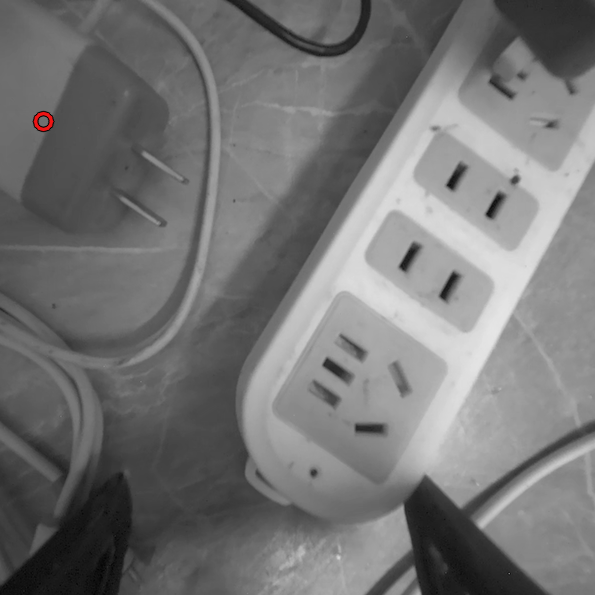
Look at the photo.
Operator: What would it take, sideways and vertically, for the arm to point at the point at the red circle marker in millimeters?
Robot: 54mm to the left / 87mm up.
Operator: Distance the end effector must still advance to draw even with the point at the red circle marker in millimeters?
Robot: Around 27mm.
